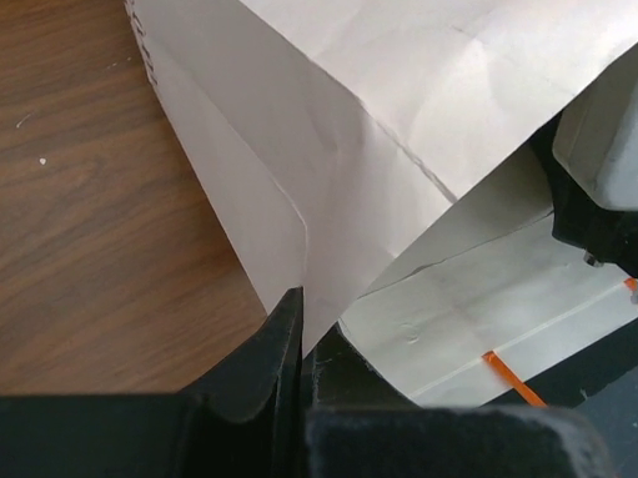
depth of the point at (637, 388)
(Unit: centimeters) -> 42.6 centimetres
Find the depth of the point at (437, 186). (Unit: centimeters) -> 6.8 centimetres
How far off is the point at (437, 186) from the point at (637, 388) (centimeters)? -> 46.8 centimetres
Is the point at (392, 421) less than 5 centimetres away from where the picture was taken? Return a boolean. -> True
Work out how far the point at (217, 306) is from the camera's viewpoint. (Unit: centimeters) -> 33.9 centimetres
